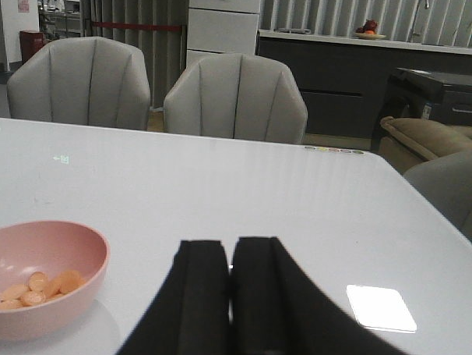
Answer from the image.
**Left of the end effector or right of it, where's the bowl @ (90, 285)?**
left

**Sideways adjustment for the ham?**
left 7.1 in

**How far ahead of your fingertips is the ham, counting only the way the gripper faces?**
8.0 in

